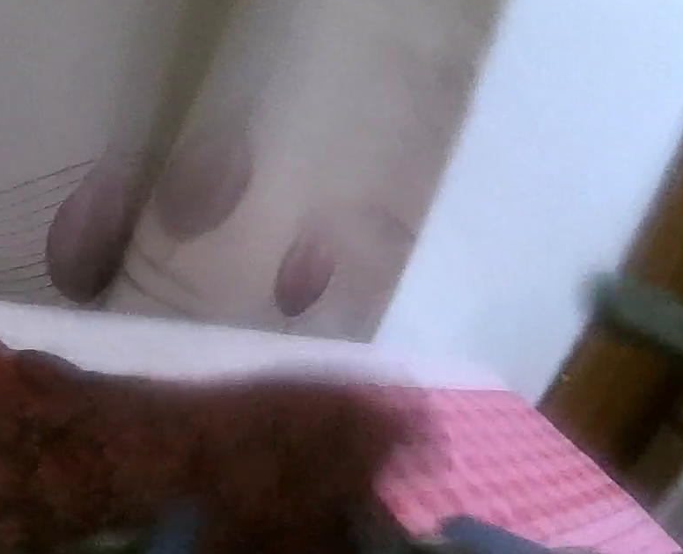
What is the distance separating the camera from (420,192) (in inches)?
19.92

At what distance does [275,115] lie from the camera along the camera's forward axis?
1.263ft

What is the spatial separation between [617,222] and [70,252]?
671mm

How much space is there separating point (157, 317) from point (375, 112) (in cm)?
19.8

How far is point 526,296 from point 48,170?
0.555 m

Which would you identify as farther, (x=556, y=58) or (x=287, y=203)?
(x=556, y=58)

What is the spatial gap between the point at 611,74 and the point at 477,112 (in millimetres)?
216

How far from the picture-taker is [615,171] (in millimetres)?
749

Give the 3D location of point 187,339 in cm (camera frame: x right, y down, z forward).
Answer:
(-9.6, 3.9, 40.3)

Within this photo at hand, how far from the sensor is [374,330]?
543 millimetres

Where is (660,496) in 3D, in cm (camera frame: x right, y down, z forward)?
(62.4, 39.9, 110.1)

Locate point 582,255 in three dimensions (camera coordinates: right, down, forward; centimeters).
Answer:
(30.3, -3.2, 78.7)

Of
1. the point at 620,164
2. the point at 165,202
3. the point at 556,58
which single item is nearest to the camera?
the point at 165,202

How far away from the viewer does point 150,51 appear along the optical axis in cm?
37.5

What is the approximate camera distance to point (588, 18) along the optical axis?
0.609 metres

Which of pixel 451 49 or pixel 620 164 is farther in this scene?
pixel 620 164

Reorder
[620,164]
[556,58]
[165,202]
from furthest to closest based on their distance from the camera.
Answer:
[620,164], [556,58], [165,202]

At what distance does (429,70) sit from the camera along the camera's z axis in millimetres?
444

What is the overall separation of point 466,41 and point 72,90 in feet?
0.897

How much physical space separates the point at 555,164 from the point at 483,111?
0.140 m

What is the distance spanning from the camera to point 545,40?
0.588m

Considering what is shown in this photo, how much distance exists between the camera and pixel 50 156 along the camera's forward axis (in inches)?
15.14
